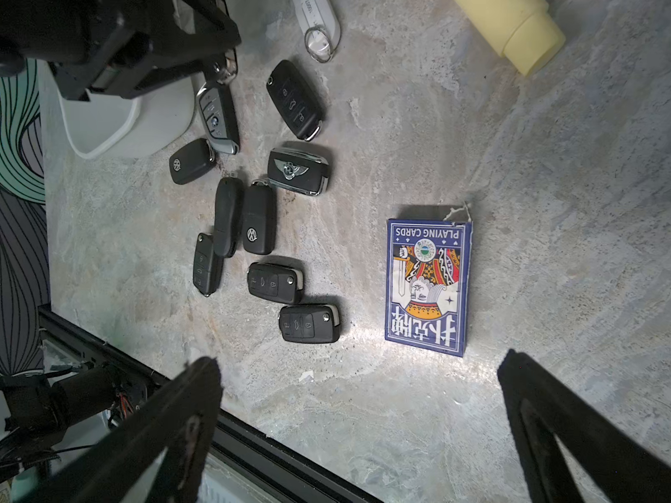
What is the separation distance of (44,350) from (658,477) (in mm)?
837

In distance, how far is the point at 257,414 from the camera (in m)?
0.307

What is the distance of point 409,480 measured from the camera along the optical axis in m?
0.230

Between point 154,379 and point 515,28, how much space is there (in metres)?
0.518

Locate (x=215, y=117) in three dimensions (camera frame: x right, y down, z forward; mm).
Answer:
(-123, -130, 305)

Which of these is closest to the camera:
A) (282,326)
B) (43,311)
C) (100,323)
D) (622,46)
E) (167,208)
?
(622,46)

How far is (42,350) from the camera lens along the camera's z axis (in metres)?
0.596

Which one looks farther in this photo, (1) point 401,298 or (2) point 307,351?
(2) point 307,351

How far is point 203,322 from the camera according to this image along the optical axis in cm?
34.8

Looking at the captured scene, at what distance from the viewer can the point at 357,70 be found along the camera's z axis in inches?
9.54

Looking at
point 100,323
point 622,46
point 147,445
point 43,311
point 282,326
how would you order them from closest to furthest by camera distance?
point 147,445 < point 622,46 < point 282,326 < point 100,323 < point 43,311

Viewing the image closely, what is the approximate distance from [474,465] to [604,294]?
14.6 centimetres

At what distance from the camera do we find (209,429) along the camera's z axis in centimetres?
9.1

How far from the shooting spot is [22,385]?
1.310ft

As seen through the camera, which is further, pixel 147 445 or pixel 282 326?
pixel 282 326

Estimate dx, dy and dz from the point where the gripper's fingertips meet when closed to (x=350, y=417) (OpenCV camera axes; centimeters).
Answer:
(0.7, 8.9, 16.0)

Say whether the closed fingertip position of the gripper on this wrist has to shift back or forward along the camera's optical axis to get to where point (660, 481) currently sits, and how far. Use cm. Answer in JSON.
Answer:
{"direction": "back", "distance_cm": 4.7}

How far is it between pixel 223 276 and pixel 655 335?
362mm

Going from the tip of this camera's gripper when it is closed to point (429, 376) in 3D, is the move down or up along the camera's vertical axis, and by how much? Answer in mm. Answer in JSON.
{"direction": "down", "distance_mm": 43}

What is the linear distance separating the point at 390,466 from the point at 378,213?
200 mm

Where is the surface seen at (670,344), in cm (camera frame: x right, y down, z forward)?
(19.8, 5.2, 15.3)

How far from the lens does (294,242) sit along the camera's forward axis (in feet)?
0.924

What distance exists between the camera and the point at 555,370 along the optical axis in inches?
7.10

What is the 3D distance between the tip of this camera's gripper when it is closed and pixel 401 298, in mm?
125

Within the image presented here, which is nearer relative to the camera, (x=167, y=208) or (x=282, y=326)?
(x=282, y=326)

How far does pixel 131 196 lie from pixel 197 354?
9.01 inches

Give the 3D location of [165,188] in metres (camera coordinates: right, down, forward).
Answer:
(-0.213, -0.074, 0.375)
